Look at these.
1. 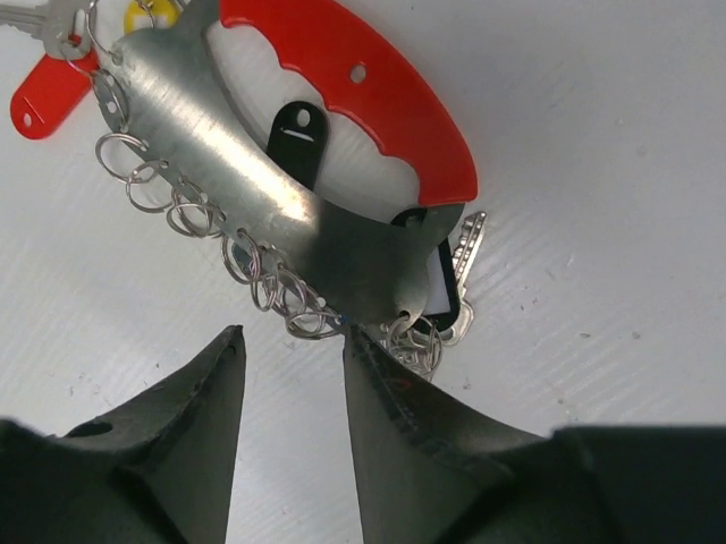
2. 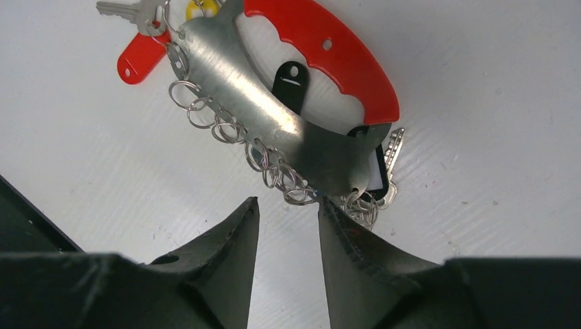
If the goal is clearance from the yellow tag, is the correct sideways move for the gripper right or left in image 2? Right.
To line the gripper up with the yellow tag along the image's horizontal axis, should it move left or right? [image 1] Left.
